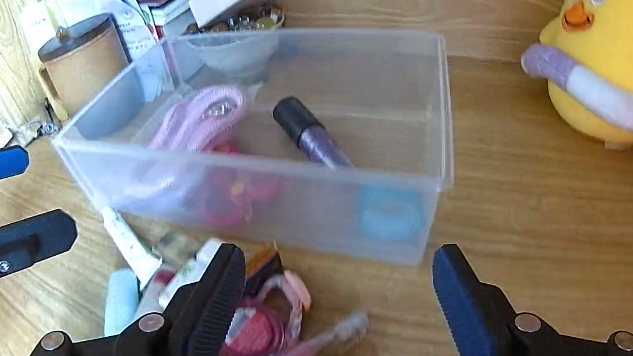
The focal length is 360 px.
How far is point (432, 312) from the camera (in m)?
0.18
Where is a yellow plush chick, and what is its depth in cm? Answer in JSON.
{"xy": [629, 38], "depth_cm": 17.7}
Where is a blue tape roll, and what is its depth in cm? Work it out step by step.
Location: (389, 219)
Endpoints: (358, 211), (426, 216)
Size in the image = √((426 − 358)² + (216 − 211)²) = 68 px
True size ≈ 3.3 cm
Distance from the camera = focal length × true size ÷ size in the image = 360 × 3.3 ÷ 68 = 17.5 cm
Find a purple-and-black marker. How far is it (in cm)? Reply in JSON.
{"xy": [312, 134], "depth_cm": 25.5}
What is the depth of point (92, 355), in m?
0.06
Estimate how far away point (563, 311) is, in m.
0.16
